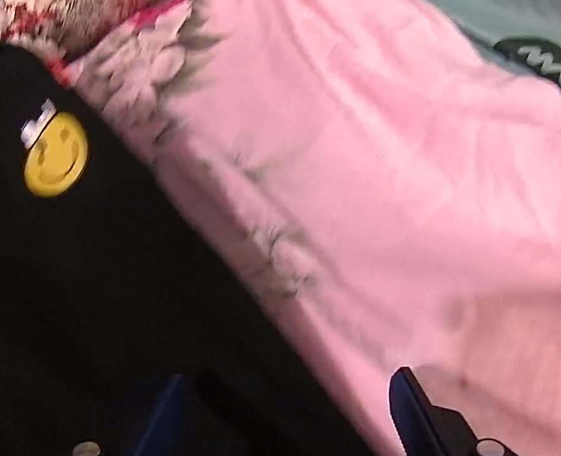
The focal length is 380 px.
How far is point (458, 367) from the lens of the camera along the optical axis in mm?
128

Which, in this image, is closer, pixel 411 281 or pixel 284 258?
pixel 411 281

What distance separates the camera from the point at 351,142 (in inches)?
8.13

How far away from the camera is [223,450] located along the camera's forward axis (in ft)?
0.435

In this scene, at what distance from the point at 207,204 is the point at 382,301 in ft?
0.341

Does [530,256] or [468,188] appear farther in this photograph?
[468,188]

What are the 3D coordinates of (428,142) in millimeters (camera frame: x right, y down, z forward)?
(78, -47, 191)

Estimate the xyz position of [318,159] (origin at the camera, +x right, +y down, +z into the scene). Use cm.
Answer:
(2.0, -3.7, 20.5)

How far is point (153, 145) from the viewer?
23.8cm

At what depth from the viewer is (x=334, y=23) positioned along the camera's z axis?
10.34 inches

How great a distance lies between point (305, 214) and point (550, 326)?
0.400 ft

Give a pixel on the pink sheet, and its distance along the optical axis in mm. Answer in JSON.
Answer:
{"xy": [482, 196], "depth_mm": 168}

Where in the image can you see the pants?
(59, 320)

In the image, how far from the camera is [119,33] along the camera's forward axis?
1.098 ft

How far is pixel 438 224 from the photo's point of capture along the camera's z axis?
169 millimetres

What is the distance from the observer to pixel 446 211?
6.79 inches

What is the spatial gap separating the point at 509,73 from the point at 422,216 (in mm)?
132

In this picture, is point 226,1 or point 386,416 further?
point 226,1

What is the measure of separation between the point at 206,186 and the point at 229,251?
0.043m
